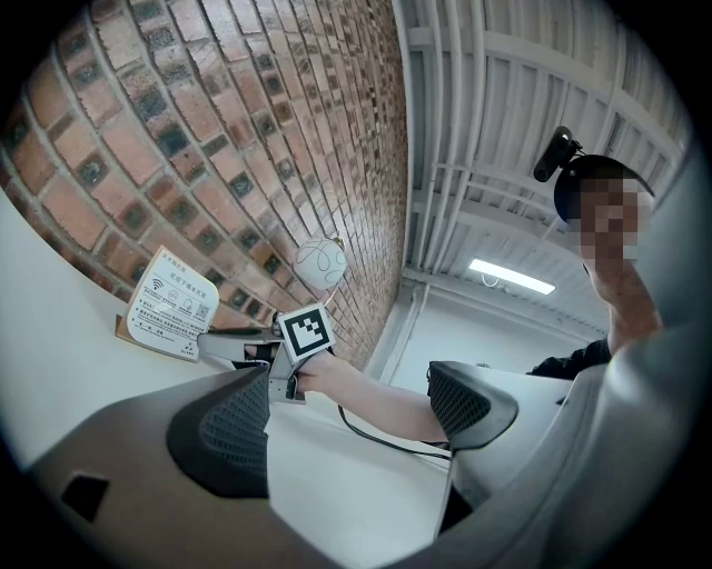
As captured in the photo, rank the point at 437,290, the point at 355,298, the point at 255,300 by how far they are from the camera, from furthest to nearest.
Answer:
the point at 437,290 > the point at 355,298 > the point at 255,300

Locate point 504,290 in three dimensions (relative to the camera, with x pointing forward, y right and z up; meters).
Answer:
(2.347, 2.663, -0.189)

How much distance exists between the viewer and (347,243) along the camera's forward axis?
0.764 metres

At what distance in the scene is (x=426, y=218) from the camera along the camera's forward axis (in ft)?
5.820

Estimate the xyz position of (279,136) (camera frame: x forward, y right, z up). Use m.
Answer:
(0.300, -0.165, 0.332)

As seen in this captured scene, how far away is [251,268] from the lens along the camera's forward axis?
37.0cm

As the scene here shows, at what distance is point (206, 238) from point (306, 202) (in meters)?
0.288

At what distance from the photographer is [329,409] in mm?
343

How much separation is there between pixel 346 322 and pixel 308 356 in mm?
880

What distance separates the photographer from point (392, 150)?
0.874m

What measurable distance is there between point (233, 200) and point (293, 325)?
27.7 cm

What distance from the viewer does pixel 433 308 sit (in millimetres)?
2953

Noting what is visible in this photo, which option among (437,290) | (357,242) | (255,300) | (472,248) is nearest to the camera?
(255,300)

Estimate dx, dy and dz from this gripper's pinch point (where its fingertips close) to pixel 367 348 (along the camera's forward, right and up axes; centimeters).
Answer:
(209.9, 21.0, -89.0)

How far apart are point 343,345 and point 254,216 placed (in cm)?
105.8

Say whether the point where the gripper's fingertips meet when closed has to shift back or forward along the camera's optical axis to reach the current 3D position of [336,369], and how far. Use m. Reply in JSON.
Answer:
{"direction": "forward", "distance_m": 0.133}

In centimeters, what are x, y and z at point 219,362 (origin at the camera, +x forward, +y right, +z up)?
(20.7, -20.5, -13.0)

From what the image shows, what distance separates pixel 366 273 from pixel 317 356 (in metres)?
0.923

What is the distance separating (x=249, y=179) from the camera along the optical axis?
0.289m

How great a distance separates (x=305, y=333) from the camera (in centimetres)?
21.7

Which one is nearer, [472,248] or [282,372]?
[282,372]

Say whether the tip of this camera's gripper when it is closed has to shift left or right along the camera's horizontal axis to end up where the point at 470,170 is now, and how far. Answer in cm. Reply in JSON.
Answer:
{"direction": "right", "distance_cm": 102.3}

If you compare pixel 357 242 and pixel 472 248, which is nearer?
pixel 357 242

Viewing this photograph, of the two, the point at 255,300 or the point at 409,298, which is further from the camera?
the point at 409,298

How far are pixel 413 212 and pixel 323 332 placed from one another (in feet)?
7.466

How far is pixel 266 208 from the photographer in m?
0.352

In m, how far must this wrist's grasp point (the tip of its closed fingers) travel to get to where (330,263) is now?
0.296
